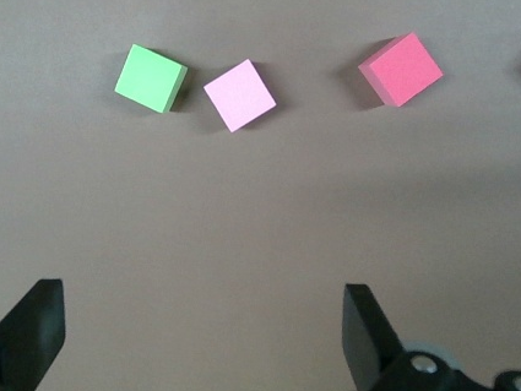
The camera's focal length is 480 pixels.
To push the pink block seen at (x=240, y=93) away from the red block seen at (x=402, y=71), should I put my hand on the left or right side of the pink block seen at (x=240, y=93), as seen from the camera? right
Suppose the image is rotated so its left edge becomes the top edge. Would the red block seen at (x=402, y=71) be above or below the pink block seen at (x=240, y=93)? below
